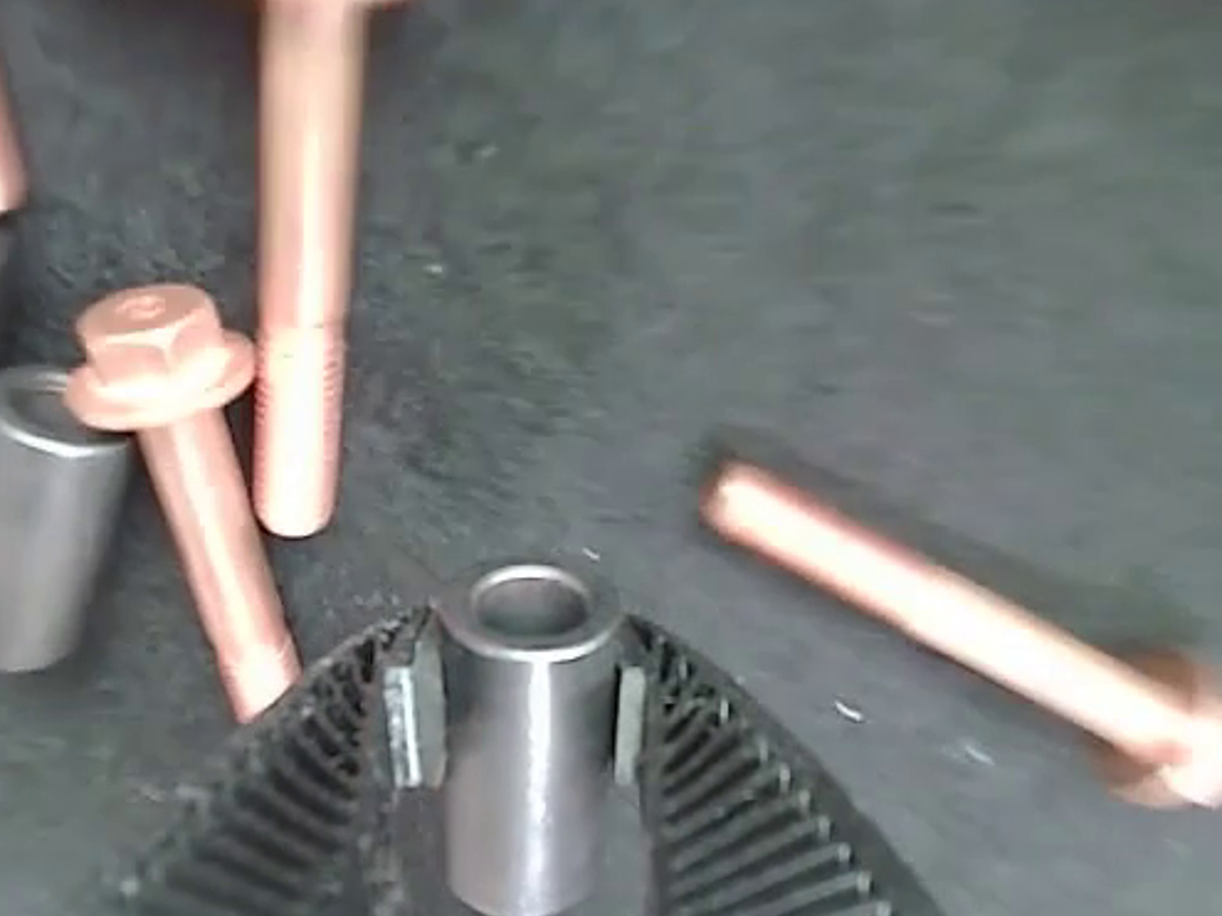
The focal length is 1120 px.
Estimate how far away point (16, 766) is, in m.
0.181
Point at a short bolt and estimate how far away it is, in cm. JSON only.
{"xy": [196, 502], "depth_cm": 14.2}
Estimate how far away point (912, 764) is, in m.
0.176
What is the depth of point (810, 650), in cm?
16.7
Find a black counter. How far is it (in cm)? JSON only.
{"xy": [956, 191], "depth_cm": 13.4}
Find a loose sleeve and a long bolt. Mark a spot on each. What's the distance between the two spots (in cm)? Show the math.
Loose sleeve: at (33, 512), depth ≈ 13.7 cm
Long bolt: at (302, 191), depth ≈ 12.4 cm
Difference in the image plane ≈ 5.1 cm
Depth difference = 13.7 - 12.4 = 1.3 cm
Distance = √(difference in the image plane² + depth difference²) = √(5.1² + 1.3²) = 5.3 cm
